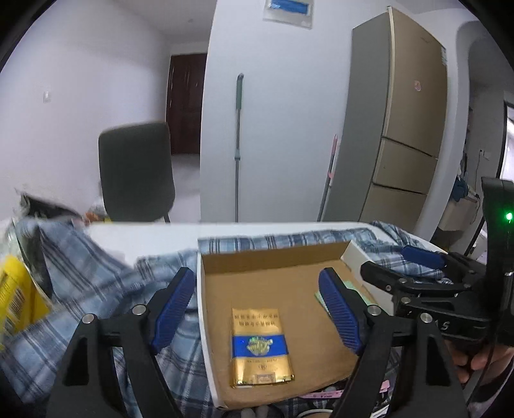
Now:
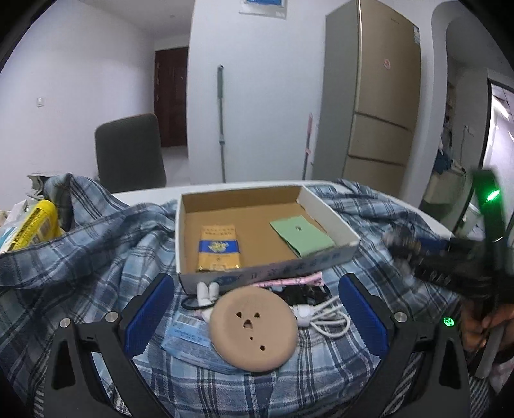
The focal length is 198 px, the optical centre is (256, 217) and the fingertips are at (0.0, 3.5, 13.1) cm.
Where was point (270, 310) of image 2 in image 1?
out of view
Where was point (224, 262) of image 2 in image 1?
[270, 370]
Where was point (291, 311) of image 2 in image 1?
out of view
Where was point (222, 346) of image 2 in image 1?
out of view
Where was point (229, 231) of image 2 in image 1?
[272, 318]
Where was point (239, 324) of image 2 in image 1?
out of view
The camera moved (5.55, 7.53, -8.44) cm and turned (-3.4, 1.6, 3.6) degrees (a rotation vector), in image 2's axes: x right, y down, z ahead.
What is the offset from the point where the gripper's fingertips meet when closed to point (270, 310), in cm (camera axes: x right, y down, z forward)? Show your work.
In image 1: out of view, so can't triangulate
Estimated depth ≈ 16.4 cm
Right of the camera ≈ 1.2 cm
Down from the camera ≈ 8.4 cm
Offset = (right, down, depth) − fingertips = (1.2, 8.4, 16.4) − (0.0, 3.5, 13.1) = (1.2, 4.9, 3.3) cm
Between the fingers? no
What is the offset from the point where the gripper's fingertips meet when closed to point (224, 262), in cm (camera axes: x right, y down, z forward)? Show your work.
In image 1: (270, 370)
Lens distortion: too large to triangulate
Estimated depth ≈ 23.3 cm
Right of the camera ≈ -3.8 cm
Down from the camera ≈ 5.5 cm
Offset = (right, down, depth) − fingertips = (-3.8, 5.5, 23.3) − (0.0, 3.5, 13.1) = (-3.8, 2.0, 10.2) cm
Between the fingers? no
